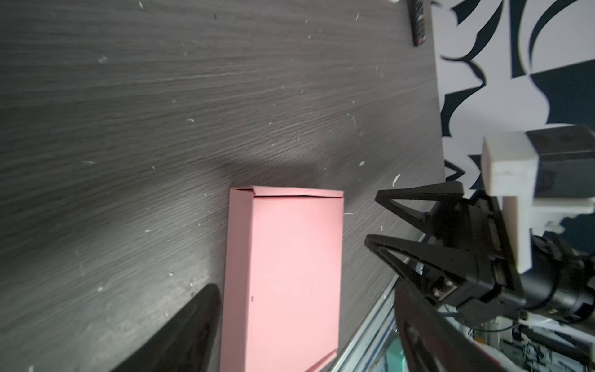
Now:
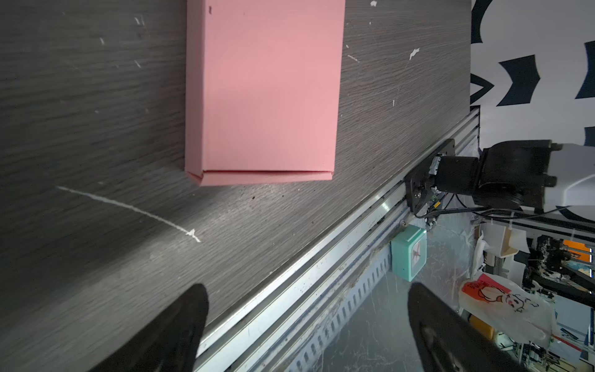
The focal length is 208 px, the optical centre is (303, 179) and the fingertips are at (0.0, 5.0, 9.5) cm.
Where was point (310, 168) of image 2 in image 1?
[321, 357]
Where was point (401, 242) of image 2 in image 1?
[395, 354]
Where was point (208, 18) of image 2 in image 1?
[251, 304]
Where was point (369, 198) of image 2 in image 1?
[365, 319]
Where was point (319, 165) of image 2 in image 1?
[327, 349]
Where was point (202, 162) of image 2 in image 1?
out of view
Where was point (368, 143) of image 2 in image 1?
[362, 272]
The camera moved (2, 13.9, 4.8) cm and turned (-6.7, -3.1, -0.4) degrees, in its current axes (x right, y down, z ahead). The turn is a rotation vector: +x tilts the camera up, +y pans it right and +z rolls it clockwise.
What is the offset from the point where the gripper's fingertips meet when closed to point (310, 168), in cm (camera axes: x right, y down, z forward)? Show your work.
In image 1: (321, 357)
Lens distortion: small, but non-square pixels can throw off triangulation
Depth by eye ≈ 15.7 cm
Right of the camera = (x - centre x) · depth / focal length = (310 - 303) · 15.7 / 208 = 0.5 cm
Down from the camera = (y - centre y) · depth / focal length = (168 - 179) · 15.7 / 208 = -0.8 cm
From the fingertips = (right, down, depth) - fingertips = (0.5, -0.8, 15.7) - (0.0, 5.0, 9.5) = (0.5, -5.8, 6.2) cm
Between the fingers? no
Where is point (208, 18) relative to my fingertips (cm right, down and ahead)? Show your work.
In image 1: (251, 304)
Lens distortion: small, but non-square pixels can throw off triangulation
Depth by eye ≈ 10.5 cm
Right of the camera ≈ -4.8 cm
Down from the camera ≈ -7.6 cm
From the fingertips = (right, down, depth) - fingertips = (-4.8, -7.6, 10.5) - (0.0, 5.0, 9.5) = (-4.8, -12.6, 1.0) cm
Between the fingers? no
